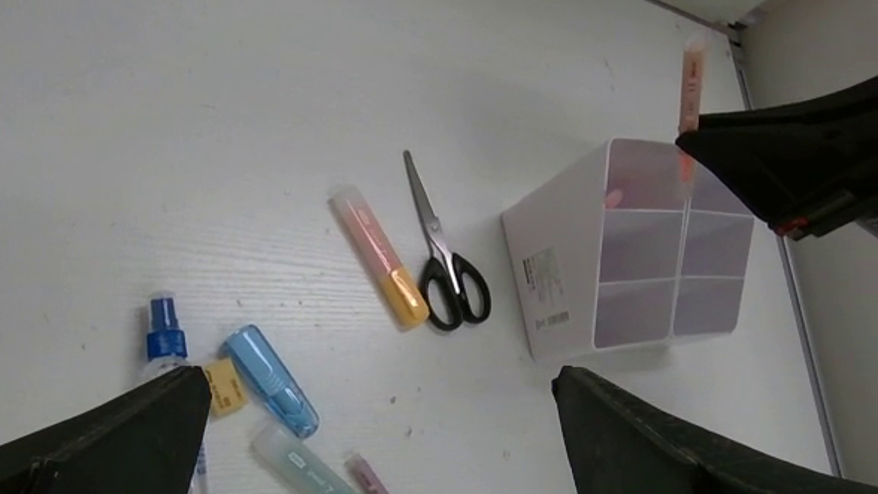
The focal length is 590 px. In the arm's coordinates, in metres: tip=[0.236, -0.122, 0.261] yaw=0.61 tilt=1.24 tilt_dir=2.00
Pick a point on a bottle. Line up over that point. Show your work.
Bottle: pixel (163, 348)
Going straight down, the gripper lands at: (211, 450)
Error right in the picture ≈ -0.037 m
Error up in the picture ≈ 0.057 m
Picture right, in the arm's axes = (cos(yaw), sin(yaw)) = (cos(0.61), sin(0.61)) = (0.820, 0.573)
Picture up, in the arm's axes = (-sin(yaw), cos(yaw)) = (-0.573, 0.820)
Move = error right × picture right + error up × picture up = -0.037 × (0.820, 0.573) + 0.057 × (-0.573, 0.820) = (-0.063, 0.026) m
Target = tip + move = (0.236, -0.122) + (-0.063, 0.026) = (0.173, -0.096) m
Distance to move = √((-0.063)² + 0.026²) = 0.068 m
Lined up before the move (within 0.02 m)? 0.068 ≥ 0.02, so no
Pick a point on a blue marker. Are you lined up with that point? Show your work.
Blue marker: pixel (269, 381)
Going straight down, the gripper lands at: (211, 450)
Error right in the picture ≈ 0.030 m
Error up in the picture ≈ 0.045 m
Picture right, in the arm's axes = (cos(yaw), sin(yaw)) = (cos(0.61), sin(0.61)) = (0.820, 0.573)
Picture up, in the arm's axes = (-sin(yaw), cos(yaw)) = (-0.573, 0.820)
Move = error right × picture right + error up × picture up = 0.030 × (0.820, 0.573) + 0.045 × (-0.573, 0.820) = (-0.001, 0.054) m
Target = tip + move = (0.236, -0.122) + (-0.001, 0.054) = (0.235, -0.068) m
Distance to move = √((-0.001)² + 0.054²) = 0.054 m
Lined up (within 0.02 m)? 0.054 ≥ 0.02, so no
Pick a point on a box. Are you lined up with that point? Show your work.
Box: pixel (565, 267)
Going straight down, the gripper lands at: (211, 450)
Error right in the picture ≈ 0.243 m
Error up in the picture ≈ 0.142 m
Picture right, in the arm's axes = (cos(yaw), sin(yaw)) = (cos(0.61), sin(0.61)) = (0.820, 0.573)
Picture up, in the arm's axes = (-sin(yaw), cos(yaw)) = (-0.573, 0.820)
Move = error right × picture right + error up × picture up = 0.243 × (0.820, 0.573) + 0.142 × (-0.573, 0.820) = (0.118, 0.256) m
Target = tip + move = (0.236, -0.122) + (0.118, 0.256) = (0.354, 0.134) m
Distance to move = √(0.118² + 0.256²) = 0.282 m
Lined up (within 0.02 m)? 0.282 ≥ 0.02, so no
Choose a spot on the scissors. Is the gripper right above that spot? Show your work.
Scissors: pixel (438, 254)
Going straight down, the gripper lands at: (211, 450)
Error right in the picture ≈ 0.164 m
Error up in the picture ≈ 0.162 m
Picture right, in the arm's axes = (cos(yaw), sin(yaw)) = (cos(0.61), sin(0.61)) = (0.820, 0.573)
Picture up, in the arm's axes = (-sin(yaw), cos(yaw)) = (-0.573, 0.820)
Move = error right × picture right + error up × picture up = 0.164 × (0.820, 0.573) + 0.162 × (-0.573, 0.820) = (0.042, 0.227) m
Target = tip + move = (0.236, -0.122) + (0.042, 0.227) = (0.278, 0.105) m
Distance to move = √(0.042² + 0.227²) = 0.231 m
Lined up (within 0.02 m)? 0.231 ≥ 0.02, so no
